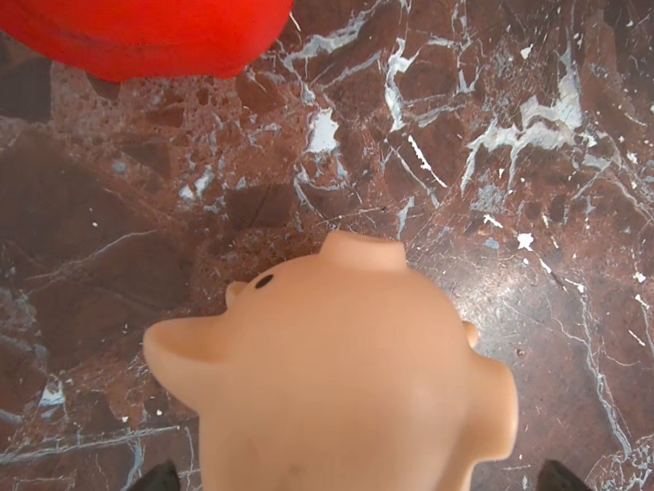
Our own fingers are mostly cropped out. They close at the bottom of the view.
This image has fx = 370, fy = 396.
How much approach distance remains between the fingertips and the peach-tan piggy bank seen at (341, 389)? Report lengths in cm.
1.6
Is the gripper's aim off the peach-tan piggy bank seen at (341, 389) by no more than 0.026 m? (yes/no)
yes
